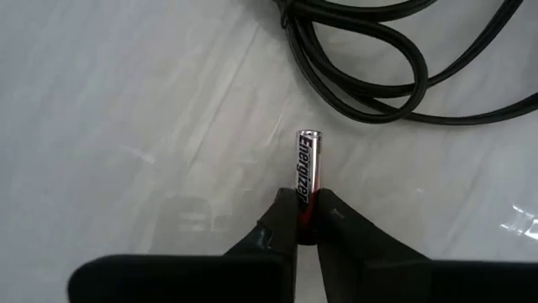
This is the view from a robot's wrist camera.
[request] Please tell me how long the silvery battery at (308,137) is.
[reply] close to 2.7 centimetres
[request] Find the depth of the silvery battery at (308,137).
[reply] Its depth is about 9.2 centimetres.
